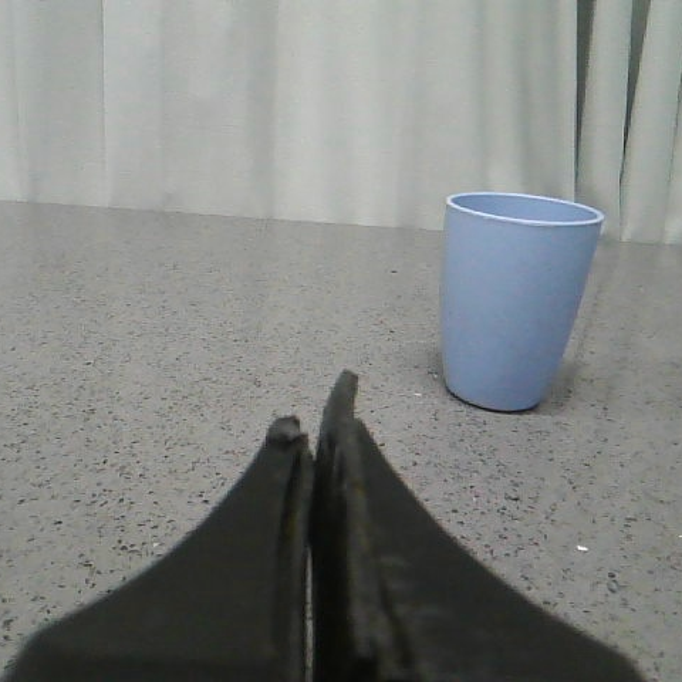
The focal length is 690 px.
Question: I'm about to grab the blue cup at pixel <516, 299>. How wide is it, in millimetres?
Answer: 70

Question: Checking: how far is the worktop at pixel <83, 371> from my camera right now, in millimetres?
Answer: 384

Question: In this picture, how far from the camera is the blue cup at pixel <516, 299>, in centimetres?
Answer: 34.0

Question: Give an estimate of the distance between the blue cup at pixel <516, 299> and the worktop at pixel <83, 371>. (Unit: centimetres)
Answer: 23.4

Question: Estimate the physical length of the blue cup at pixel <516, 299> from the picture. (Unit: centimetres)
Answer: 12.4

